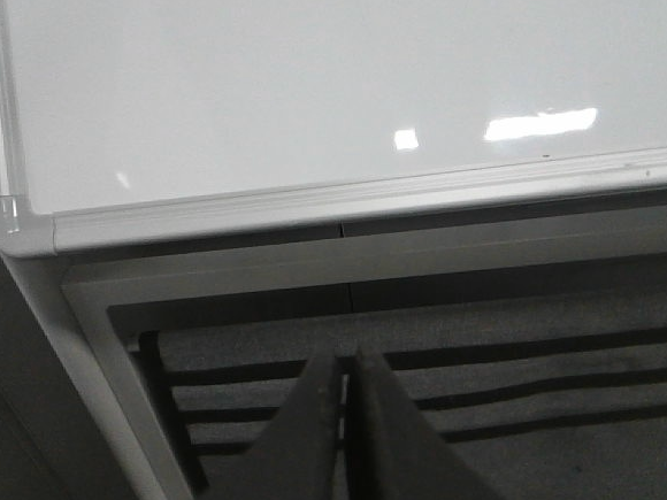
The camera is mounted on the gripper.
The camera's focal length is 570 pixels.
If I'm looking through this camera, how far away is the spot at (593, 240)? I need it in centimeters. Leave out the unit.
29.6

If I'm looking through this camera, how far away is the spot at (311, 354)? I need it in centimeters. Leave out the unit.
37.4

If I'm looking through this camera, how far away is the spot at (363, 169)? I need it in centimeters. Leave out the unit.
26.9

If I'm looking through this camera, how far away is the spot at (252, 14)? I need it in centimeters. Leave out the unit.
26.2

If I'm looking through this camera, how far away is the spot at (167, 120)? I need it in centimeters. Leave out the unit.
27.1

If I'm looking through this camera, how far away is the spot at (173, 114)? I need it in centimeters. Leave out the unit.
27.1

